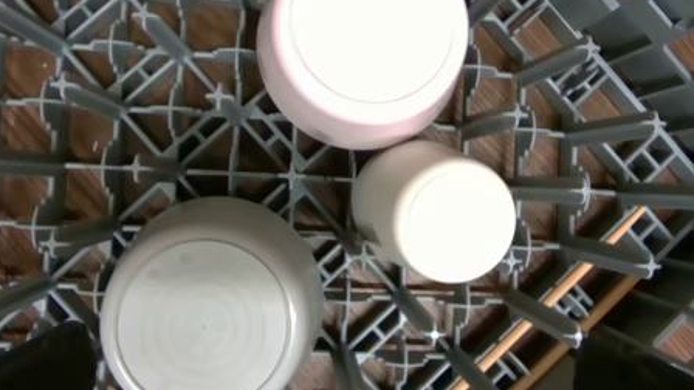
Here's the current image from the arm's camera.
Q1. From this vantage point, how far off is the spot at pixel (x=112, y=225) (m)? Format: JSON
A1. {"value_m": 0.301}

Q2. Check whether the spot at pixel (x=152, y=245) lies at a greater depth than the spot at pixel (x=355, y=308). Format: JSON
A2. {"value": false}

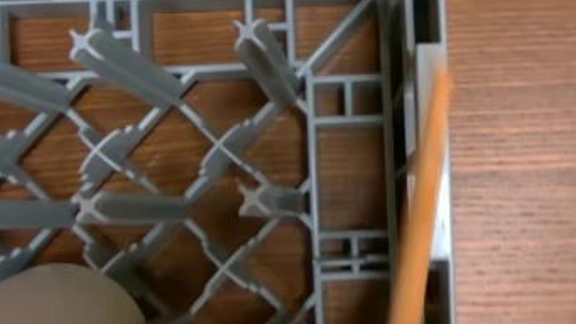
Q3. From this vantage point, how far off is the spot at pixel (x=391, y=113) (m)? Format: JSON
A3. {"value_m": 0.246}

